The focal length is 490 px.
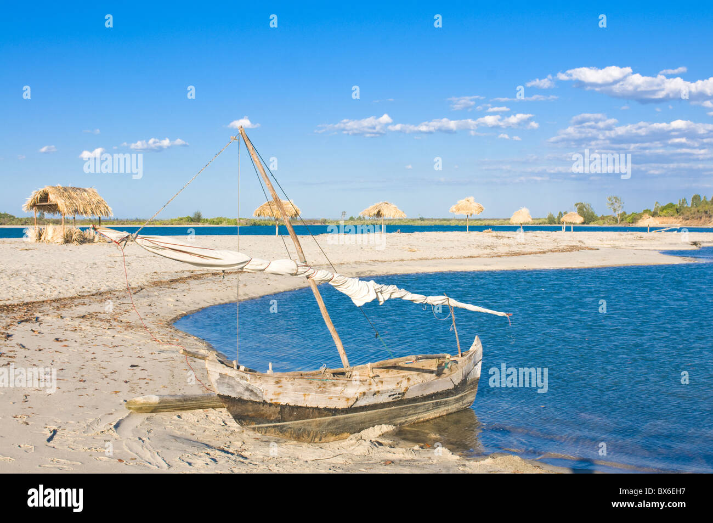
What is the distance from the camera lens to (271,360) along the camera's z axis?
1304cm

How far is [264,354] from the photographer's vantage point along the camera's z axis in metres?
13.7

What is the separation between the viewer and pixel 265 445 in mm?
7332

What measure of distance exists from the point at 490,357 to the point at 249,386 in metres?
8.42

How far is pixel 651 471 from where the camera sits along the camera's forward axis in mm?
7301

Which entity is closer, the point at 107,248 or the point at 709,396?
the point at 709,396

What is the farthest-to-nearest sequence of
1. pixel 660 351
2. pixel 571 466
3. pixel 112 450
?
pixel 660 351 > pixel 571 466 > pixel 112 450

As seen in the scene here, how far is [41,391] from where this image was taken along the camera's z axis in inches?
320

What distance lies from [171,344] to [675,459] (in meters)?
11.0

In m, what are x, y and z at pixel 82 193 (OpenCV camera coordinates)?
(-18.40, -4.53, 32.66)

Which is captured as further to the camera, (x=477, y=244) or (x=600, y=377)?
(x=477, y=244)

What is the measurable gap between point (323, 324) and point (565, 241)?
39.0 metres

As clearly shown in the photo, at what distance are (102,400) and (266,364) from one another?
16.0ft

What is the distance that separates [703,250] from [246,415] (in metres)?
55.3

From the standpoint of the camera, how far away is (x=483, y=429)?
8945mm

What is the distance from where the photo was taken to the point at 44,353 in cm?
1033

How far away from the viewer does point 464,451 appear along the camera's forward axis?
786cm

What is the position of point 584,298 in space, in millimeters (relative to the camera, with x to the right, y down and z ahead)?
(11012, 1798, 23438)

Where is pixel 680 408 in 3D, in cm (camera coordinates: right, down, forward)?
(666, 302, 998)

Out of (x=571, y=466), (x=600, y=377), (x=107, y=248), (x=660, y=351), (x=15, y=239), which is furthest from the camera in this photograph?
(x=15, y=239)

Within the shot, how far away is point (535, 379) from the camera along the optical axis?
11.9m

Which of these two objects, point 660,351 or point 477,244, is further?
point 477,244

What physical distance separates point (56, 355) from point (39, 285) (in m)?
8.84
